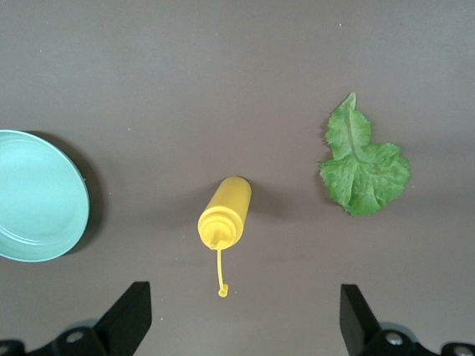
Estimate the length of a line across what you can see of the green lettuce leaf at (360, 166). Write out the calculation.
Physical span ~ 14.0 cm
Edges: (328, 127), (389, 201)
Span in the image = sqrt((389 - 328)**2 + (201 - 127)**2) = 96 px
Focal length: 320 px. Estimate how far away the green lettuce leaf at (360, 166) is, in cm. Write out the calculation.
Distance from the camera = focal length * physical span / span in the image = 320 * 14.0 / 96 = 46.7 cm
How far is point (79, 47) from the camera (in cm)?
42.8
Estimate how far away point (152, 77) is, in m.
0.44
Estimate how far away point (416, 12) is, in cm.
40.9
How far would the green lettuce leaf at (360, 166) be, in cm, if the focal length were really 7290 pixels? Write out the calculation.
Distance from the camera = focal length * physical span / span in the image = 7290 * 14.0 / 96 = 1063.1 cm
